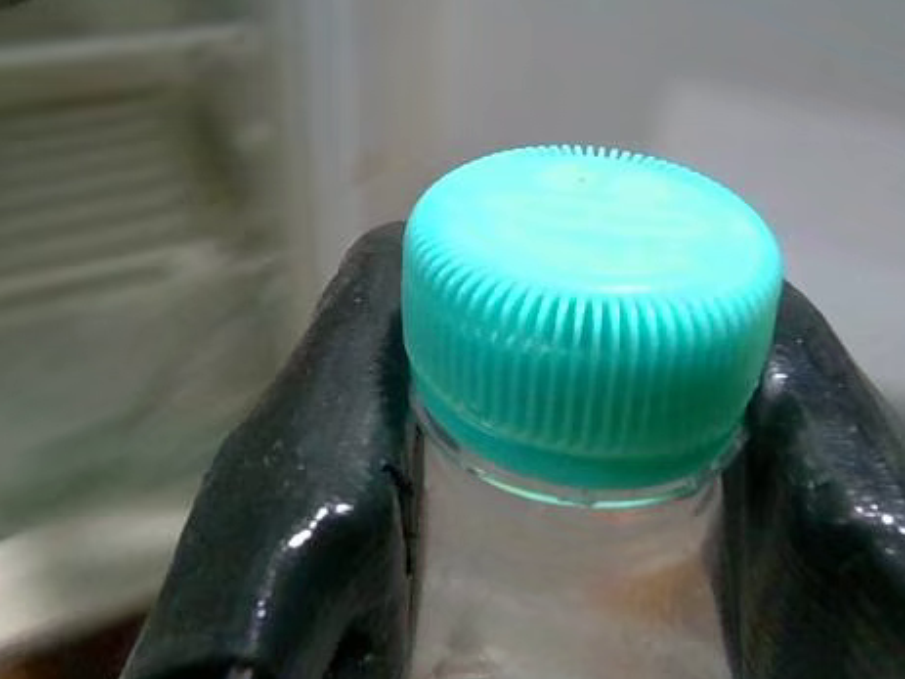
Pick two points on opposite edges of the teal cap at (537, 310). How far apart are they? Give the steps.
Actual span: about 3.0 cm
Opposite edges: (404, 291), (768, 343)
Span in the image = sqrt((768 - 404)^2 + (343 - 291)^2) = 368 px
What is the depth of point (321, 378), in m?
0.064
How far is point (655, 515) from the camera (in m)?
0.066
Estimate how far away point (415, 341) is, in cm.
6.6
